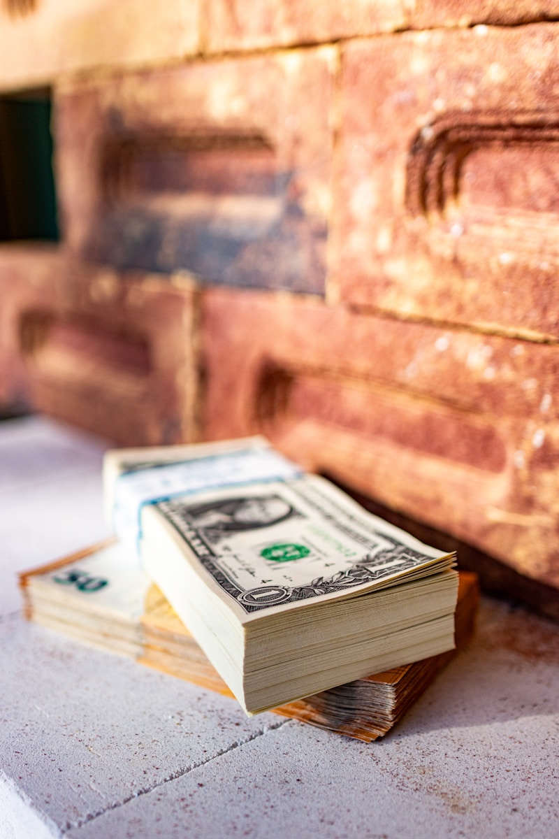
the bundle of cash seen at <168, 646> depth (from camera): 35 cm.
